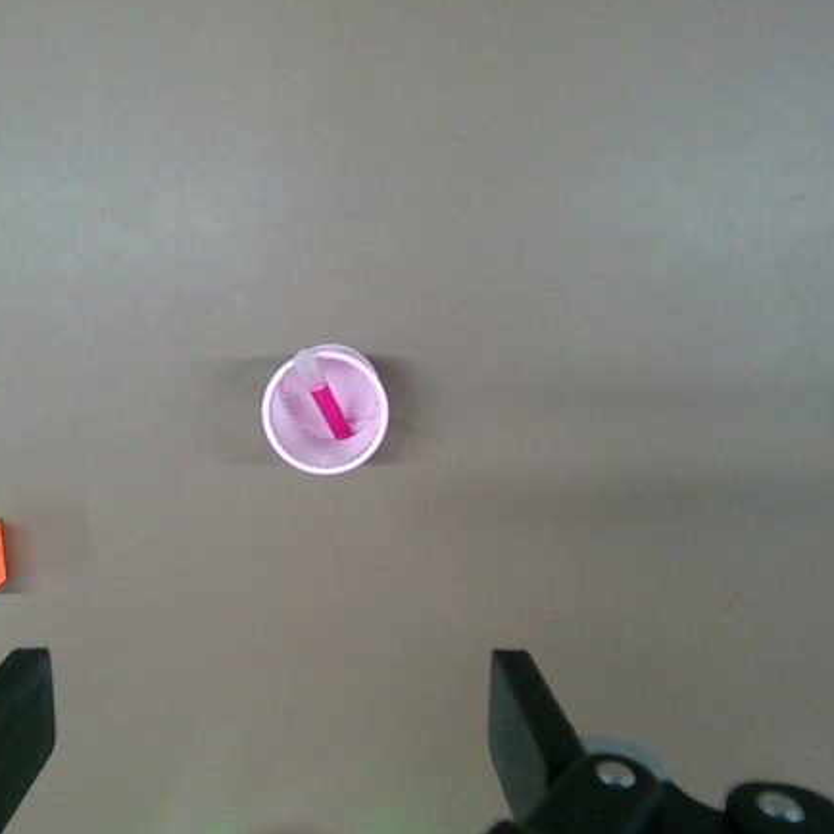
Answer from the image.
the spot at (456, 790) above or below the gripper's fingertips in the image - below
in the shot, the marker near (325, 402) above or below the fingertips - above
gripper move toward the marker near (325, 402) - right: 15 mm, up: 37 mm, forward: 398 mm
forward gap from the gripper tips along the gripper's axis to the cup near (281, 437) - 397 mm
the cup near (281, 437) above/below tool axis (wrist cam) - up: 11 mm
